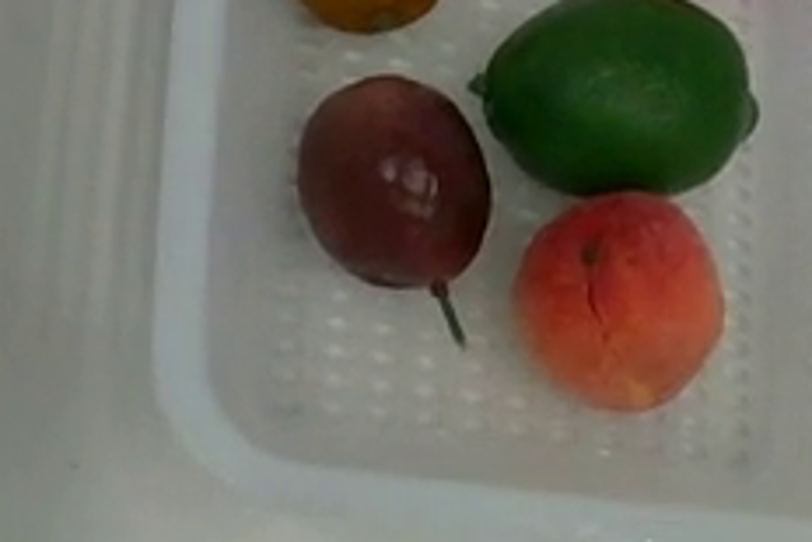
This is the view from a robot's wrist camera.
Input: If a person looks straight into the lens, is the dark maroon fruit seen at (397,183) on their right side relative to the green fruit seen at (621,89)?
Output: yes
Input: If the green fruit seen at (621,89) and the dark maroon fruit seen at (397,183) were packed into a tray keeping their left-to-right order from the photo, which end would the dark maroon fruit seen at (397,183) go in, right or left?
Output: left
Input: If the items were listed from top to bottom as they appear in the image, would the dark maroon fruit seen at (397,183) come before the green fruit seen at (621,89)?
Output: no
